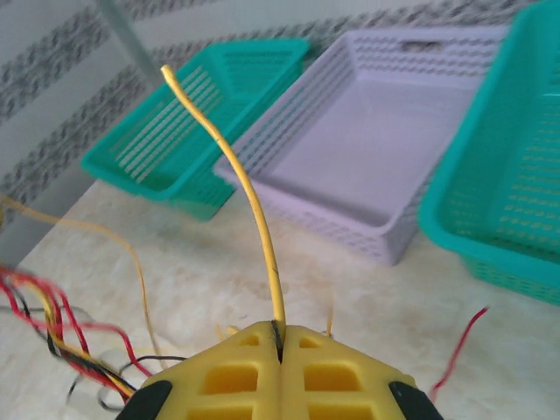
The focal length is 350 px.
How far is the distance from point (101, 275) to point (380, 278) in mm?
414

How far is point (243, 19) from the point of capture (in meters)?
0.631

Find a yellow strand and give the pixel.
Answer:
(248, 188)

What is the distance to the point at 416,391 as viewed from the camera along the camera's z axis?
0.199 ft

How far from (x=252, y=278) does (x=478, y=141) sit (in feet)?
0.922

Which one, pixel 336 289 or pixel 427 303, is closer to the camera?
pixel 427 303

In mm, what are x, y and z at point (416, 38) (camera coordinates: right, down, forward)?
(196, -250, 488)

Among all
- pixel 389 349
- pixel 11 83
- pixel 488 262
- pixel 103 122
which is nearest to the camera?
pixel 488 262

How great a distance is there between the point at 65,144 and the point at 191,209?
441mm

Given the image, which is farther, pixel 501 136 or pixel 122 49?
pixel 122 49

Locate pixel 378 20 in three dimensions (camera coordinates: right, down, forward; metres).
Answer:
(0.151, -0.298, 0.526)

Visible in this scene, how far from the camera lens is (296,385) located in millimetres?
63

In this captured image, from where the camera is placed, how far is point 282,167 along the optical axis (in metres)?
0.524

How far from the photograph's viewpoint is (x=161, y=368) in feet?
1.266

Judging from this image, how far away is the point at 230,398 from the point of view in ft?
0.194

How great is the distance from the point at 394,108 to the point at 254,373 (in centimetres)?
51.9

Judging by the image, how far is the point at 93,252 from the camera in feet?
1.862

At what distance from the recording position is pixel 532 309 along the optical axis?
0.965 ft
